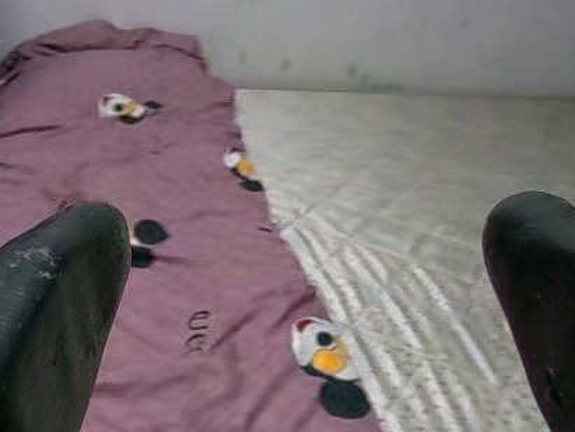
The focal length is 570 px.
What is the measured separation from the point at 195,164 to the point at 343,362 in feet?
1.536

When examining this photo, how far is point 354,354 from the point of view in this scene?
2.146 ft

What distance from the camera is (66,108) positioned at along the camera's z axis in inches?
41.48

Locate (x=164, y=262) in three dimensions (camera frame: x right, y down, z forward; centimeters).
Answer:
(-15.8, 5.9, 72.9)

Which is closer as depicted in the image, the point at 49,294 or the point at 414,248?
the point at 49,294

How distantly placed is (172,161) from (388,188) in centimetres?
38.5

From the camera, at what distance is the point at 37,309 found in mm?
66

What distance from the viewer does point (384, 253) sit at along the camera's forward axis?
0.838 metres

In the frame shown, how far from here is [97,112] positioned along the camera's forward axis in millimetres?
1077

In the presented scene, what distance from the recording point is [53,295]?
0.227 feet

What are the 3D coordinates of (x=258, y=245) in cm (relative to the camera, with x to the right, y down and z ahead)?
(-4.1, 4.0, 78.2)

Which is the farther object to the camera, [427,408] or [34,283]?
[427,408]

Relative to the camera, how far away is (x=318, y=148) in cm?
115.3

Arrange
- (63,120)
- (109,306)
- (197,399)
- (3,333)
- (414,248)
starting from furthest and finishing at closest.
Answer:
(63,120) > (414,248) > (197,399) > (109,306) > (3,333)

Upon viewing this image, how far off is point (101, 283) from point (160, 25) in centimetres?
135.5

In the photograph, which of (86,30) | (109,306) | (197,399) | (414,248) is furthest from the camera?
(86,30)

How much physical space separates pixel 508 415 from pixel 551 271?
589mm

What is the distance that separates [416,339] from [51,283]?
2.167 ft

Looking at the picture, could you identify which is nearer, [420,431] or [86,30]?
[420,431]

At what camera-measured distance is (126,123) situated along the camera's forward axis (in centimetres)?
107.5

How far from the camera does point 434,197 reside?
1020 mm

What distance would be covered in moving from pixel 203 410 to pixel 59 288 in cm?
49.3

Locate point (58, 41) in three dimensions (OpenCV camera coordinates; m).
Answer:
(-0.503, -0.384, 1.221)
